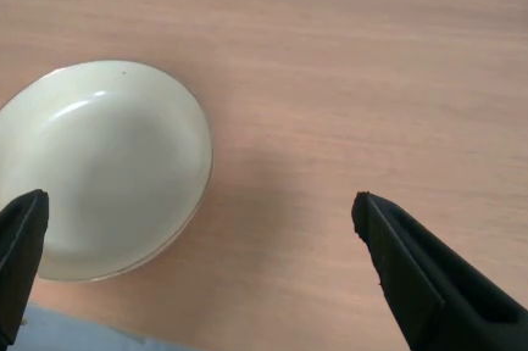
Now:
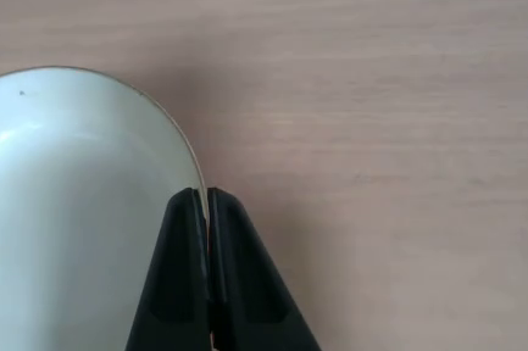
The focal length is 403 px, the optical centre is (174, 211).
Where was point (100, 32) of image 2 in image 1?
[126, 23]
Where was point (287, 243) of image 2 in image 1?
[256, 198]
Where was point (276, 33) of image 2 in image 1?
[266, 46]
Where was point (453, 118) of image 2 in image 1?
[385, 127]
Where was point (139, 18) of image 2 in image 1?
[159, 18]
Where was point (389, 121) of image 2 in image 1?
[341, 122]
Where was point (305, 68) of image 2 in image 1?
[285, 76]
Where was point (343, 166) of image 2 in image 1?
[303, 150]
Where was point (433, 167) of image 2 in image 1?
[366, 158]
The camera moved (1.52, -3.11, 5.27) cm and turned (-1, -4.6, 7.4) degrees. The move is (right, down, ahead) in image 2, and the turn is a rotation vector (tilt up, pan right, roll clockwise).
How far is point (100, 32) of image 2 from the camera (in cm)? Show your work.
In image 1: (126, 23)
Lens distortion: small
Without the rotation = (126, 23) rotated by (1, 4.6, -7.4) degrees = (134, 22)
Disparity in x = 134 - 100 = 34 px
Pixels from centre = 134 - 174 = -40 px
Depth = (focal length · move right - pixels from centre · move ahead) / disparity = (403 · 1.52 - (-40) · 5.27) / 34 = (612.56 - (-210.8)) / 34 = 823.36 / 34 = 24.2 cm
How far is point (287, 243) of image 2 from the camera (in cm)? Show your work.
In image 1: (256, 198)
Lens distortion: small
Without the rotation = (256, 198) rotated by (1, 4.6, -7.4) degrees = (287, 178)
Disparity in y = 178 - 243 = -65 px
Pixels from centre = 178 - 211 = -33 px
Depth = (focal length · move down - pixels from centre · move ahead) / disparity = (403 · (-3.11) - (-33) · 5.27) / (-65) = (-1253.33 - (-173.91)) / (-65) = -1079.42 / (-65) = 16.6 cm
